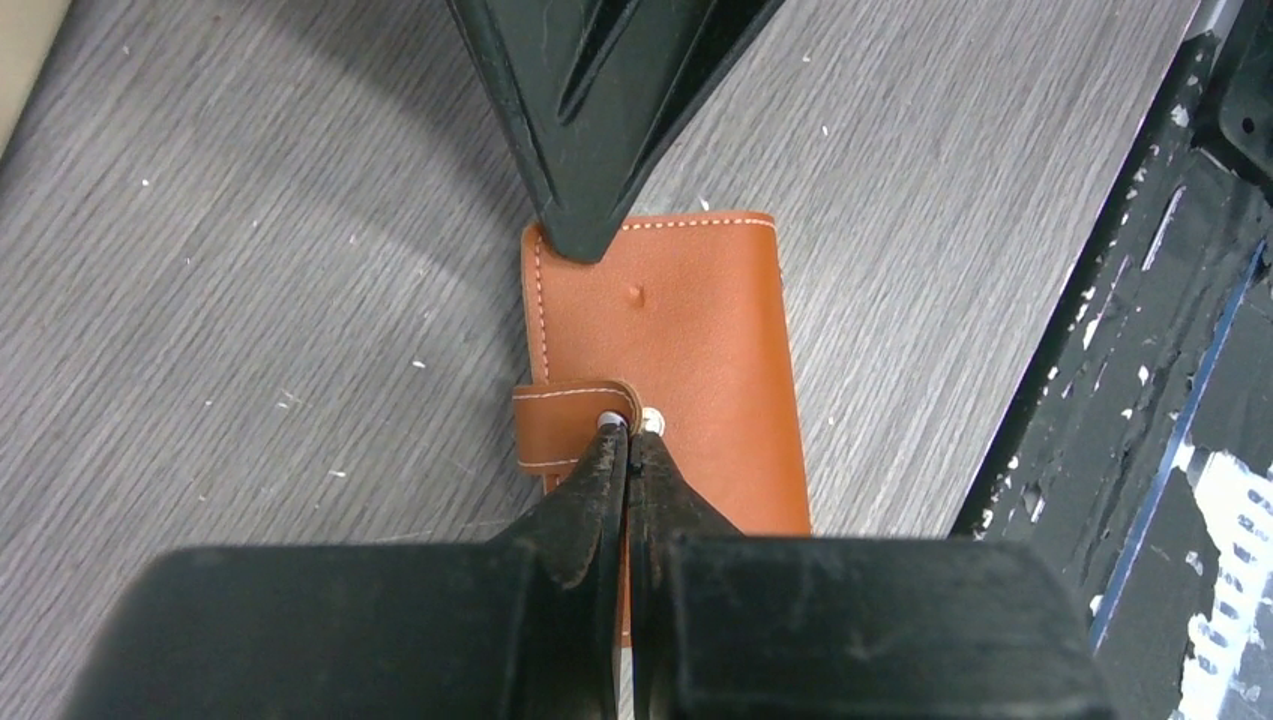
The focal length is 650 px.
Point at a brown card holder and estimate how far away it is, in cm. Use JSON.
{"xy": [656, 323], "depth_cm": 15.9}
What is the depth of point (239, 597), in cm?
3.2
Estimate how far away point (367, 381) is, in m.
0.169
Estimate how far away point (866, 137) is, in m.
0.211
